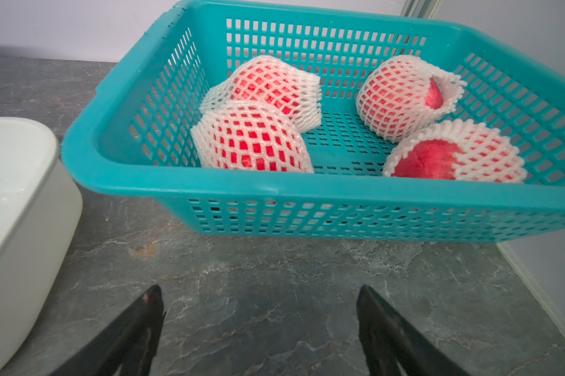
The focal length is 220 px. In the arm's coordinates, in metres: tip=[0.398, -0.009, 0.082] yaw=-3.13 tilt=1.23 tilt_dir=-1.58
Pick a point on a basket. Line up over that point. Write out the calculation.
Basket: pixel (128, 152)
Where the gripper would land: (253, 334)
Offset right in the picture ≈ -0.074 m
Offset up in the picture ≈ 0.064 m
Picture right, in the arm's axes = (cos(yaw), sin(yaw)) = (cos(-3.13), sin(-3.13)) = (-1.000, -0.012)
Picture up, in the arm's axes = (-sin(yaw), cos(yaw)) = (0.012, -1.000)
Move = offset right * picture right + offset up * picture up = -0.074 * (-1.000, -0.012) + 0.064 * (0.012, -1.000) = (0.075, -0.063) m
Goal = tip + move = (0.398, -0.009) + (0.075, -0.063) = (0.473, -0.072) m
Length of the move = sqrt(0.075^2 + (-0.063)^2) = 0.098 m
Lined up before moving (within 0.02 m)? 0.098 >= 0.02, so no
